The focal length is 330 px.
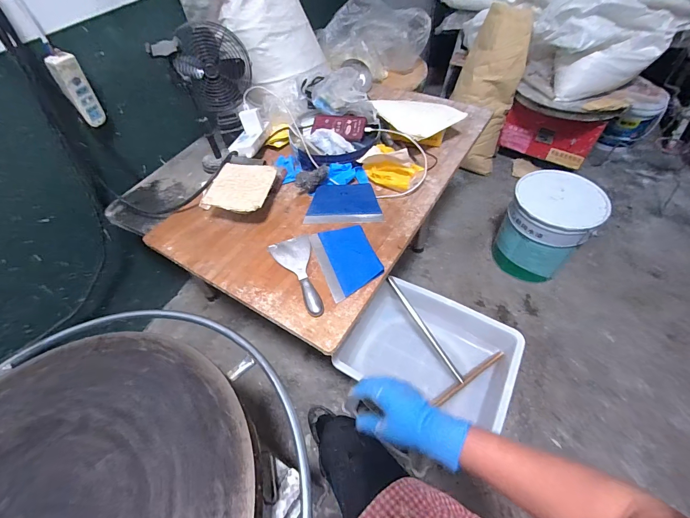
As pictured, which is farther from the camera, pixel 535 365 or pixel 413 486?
pixel 535 365

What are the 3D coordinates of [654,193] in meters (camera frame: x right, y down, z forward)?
(1.496, -0.317, 1.585)

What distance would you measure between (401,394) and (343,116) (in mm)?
777

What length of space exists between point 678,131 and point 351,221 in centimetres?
210.2

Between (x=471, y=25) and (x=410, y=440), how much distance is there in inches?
74.91

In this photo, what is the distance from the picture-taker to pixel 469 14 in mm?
1671

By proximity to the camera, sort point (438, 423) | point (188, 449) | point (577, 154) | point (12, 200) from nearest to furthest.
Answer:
point (438, 423), point (188, 449), point (12, 200), point (577, 154)

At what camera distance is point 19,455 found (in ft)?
1.648

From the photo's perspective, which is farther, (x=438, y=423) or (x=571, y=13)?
(x=571, y=13)

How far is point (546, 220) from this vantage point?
3.657 ft

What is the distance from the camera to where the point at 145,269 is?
1160 mm

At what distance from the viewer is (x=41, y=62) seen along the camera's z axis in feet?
2.318

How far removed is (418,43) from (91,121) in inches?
51.22

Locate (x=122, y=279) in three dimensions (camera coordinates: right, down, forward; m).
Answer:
(-0.732, 0.067, 1.077)

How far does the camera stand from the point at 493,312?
4.056 ft

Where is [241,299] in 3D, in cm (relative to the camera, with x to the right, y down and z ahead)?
(-21.5, 8.3, 67.8)

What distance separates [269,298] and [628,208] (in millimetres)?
1821

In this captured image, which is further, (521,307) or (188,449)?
(521,307)

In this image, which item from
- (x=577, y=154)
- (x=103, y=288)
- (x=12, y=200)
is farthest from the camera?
(x=577, y=154)

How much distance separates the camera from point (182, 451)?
49.5cm

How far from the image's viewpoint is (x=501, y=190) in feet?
5.508

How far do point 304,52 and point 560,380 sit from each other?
134.7 cm

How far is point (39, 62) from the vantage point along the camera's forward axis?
701 millimetres
